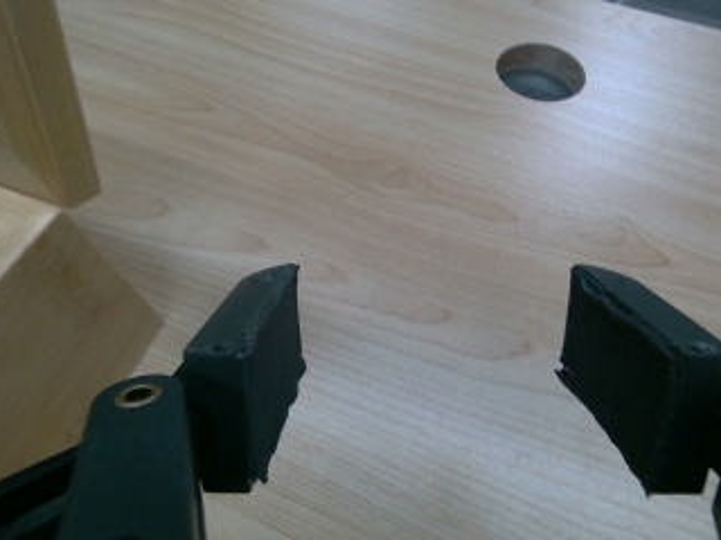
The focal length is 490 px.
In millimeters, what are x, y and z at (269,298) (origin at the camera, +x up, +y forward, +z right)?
(-5, 86, -16)

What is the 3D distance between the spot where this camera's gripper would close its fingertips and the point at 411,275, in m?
0.095

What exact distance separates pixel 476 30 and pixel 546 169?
113 mm

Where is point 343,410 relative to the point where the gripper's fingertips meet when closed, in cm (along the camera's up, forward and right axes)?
(-4.5, 6.7, -2.2)

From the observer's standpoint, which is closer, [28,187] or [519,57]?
[28,187]

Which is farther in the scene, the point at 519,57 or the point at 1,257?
the point at 519,57

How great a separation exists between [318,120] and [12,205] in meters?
0.151

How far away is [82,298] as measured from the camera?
0.155 metres

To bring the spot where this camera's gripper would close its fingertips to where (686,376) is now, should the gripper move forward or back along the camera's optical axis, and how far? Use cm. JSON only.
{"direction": "back", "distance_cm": 4.7}

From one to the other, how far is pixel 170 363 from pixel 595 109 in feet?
0.793

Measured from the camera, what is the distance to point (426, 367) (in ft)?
0.608

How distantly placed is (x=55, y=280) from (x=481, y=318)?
0.475 ft

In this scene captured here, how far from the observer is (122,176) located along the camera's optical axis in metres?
0.238

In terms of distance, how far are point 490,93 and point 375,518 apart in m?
0.215

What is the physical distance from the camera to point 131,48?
286 mm

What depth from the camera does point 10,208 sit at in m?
0.135

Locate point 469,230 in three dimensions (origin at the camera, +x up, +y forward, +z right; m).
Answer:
(0.018, 0.216, 0.049)

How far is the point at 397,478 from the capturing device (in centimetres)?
16.6

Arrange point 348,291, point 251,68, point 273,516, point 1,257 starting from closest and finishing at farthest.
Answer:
point 1,257
point 273,516
point 348,291
point 251,68

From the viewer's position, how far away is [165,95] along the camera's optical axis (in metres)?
0.266

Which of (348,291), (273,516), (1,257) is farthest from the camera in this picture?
(348,291)

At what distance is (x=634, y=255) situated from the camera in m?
0.207

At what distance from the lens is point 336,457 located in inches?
6.72

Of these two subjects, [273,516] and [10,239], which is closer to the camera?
[10,239]

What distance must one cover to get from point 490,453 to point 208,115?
0.687 feet

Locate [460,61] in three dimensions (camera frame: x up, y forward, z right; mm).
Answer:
(119, 275, 57)

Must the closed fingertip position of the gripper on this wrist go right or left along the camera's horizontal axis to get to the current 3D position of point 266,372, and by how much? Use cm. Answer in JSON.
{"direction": "left", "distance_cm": 3.1}
